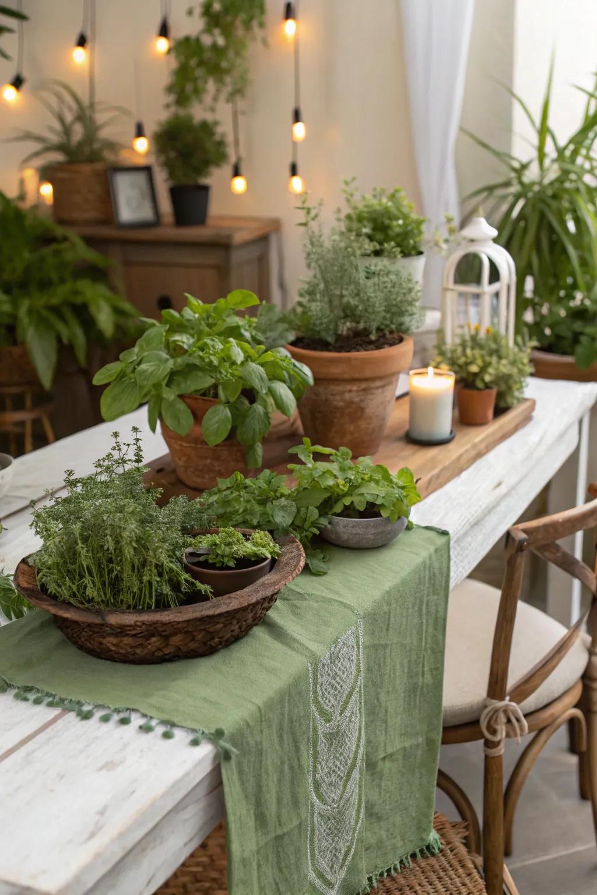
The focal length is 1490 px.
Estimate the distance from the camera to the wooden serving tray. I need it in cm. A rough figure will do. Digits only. 245
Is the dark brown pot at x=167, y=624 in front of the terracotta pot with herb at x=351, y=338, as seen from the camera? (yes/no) yes
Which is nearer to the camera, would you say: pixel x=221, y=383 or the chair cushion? pixel x=221, y=383
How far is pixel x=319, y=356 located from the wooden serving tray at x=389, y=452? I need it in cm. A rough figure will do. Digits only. 23
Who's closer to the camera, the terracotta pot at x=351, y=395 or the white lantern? terracotta pot
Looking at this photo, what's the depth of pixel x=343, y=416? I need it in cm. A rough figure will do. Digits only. 236
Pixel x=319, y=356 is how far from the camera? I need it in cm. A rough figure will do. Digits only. 231
